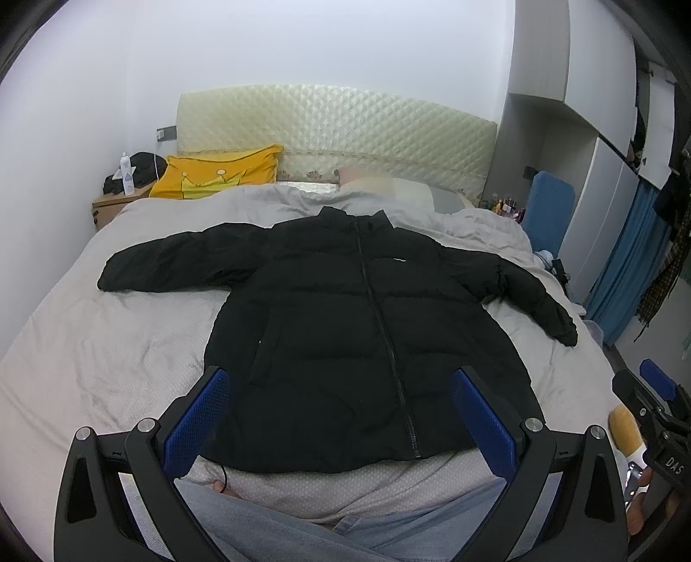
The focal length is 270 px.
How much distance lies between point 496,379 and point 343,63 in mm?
1507

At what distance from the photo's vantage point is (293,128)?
3.836 feet

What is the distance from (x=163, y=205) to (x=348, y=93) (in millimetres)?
1029

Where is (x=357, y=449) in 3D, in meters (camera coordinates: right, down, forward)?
(0.023, 0.203, 0.297)

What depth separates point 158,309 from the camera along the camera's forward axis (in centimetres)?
49.9

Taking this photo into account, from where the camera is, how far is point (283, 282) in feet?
1.815

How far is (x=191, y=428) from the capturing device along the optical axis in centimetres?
7.3

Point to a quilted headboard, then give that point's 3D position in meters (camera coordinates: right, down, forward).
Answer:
(336,125), at (-0.017, -0.847, 1.176)

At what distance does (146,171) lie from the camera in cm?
113.0

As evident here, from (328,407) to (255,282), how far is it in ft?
1.065

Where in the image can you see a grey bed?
(109,346)

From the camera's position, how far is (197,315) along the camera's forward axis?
50.3 centimetres

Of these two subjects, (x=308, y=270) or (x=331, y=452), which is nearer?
(x=331, y=452)

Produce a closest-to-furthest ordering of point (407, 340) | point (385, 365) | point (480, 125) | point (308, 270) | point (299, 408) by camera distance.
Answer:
point (299, 408) < point (385, 365) < point (407, 340) < point (308, 270) < point (480, 125)

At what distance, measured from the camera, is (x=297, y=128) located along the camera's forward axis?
3.848 ft

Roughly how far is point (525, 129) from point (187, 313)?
195.0 centimetres

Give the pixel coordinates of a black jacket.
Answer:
[358, 337]

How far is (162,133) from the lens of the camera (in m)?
1.149

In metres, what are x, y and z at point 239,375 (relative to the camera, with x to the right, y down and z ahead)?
(-0.150, 0.127, 0.366)

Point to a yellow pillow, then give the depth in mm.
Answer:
[216, 176], 1085 mm

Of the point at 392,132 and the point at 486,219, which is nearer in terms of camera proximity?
the point at 486,219
